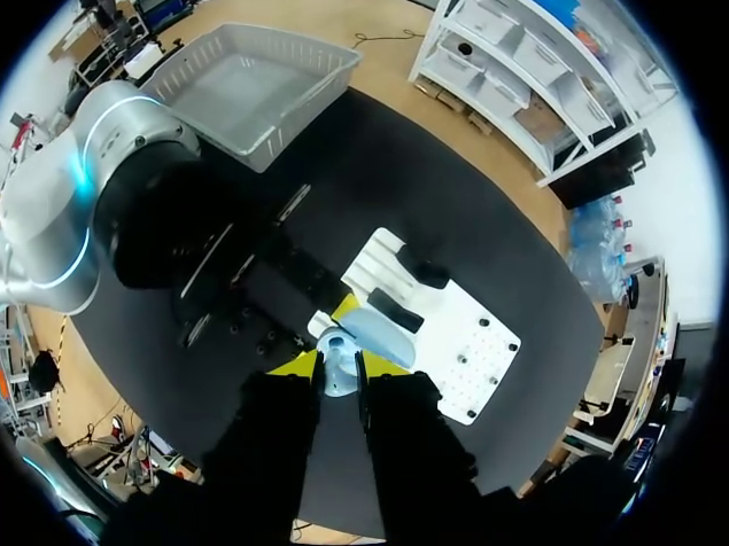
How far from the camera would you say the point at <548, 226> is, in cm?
around 129.1 centimetres

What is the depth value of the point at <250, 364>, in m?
around 0.262 metres

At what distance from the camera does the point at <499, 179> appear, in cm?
around 124.8 centimetres

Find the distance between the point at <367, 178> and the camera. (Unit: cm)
around 31.0 centimetres

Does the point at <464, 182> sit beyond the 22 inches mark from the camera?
no

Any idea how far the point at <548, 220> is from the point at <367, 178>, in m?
around 1.626 metres

